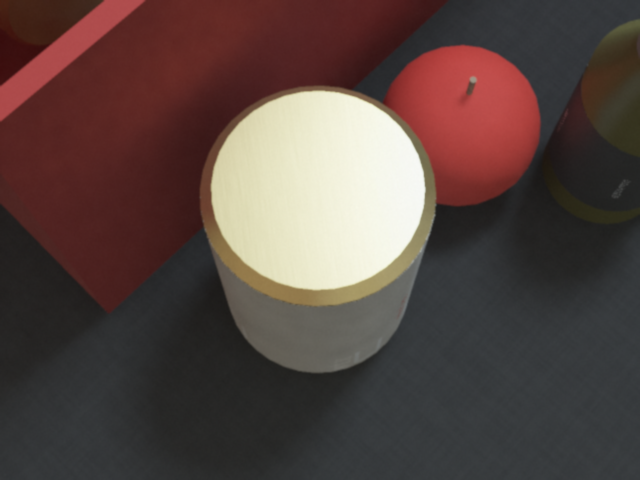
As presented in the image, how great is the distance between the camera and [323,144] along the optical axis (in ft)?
1.04

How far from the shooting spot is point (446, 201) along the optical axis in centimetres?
40.2

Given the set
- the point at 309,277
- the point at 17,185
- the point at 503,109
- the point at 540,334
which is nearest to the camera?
the point at 17,185

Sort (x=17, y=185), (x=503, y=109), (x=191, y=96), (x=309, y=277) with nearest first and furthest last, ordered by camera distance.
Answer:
(x=17, y=185) → (x=309, y=277) → (x=191, y=96) → (x=503, y=109)

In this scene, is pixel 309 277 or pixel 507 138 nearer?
pixel 309 277

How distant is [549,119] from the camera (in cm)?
44.3

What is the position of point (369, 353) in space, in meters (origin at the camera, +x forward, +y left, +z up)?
(0.396, -0.019, -0.044)

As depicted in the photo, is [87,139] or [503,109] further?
[503,109]

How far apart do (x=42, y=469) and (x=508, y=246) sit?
0.682ft

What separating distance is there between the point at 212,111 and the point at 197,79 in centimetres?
2.7

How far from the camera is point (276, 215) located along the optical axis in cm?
31.1

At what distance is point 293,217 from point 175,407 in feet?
0.42

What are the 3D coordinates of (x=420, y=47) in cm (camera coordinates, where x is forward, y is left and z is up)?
(45.4, -4.5, 8.6)

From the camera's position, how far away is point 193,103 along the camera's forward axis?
0.33 m

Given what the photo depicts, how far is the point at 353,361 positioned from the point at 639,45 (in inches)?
6.17

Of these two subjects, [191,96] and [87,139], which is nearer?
[87,139]

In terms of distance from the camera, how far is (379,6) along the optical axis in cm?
40.0

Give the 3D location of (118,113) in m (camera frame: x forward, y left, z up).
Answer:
(0.299, 0.059, 0.037)

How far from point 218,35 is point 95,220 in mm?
77

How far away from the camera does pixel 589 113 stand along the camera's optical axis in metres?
0.36

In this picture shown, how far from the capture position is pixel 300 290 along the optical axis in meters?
0.30

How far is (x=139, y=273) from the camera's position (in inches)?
16.05

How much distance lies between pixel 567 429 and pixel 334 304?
0.14 m
